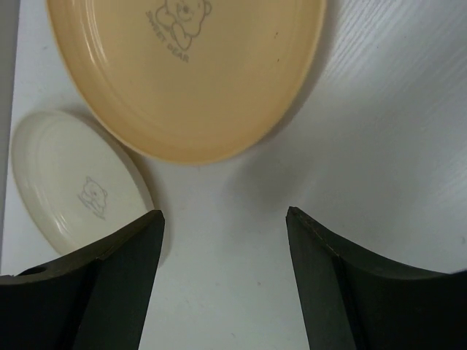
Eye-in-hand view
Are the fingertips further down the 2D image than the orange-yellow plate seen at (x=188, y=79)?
yes
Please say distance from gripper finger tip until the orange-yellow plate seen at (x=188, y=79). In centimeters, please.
10.9 centimeters
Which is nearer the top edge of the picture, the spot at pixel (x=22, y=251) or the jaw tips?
the jaw tips
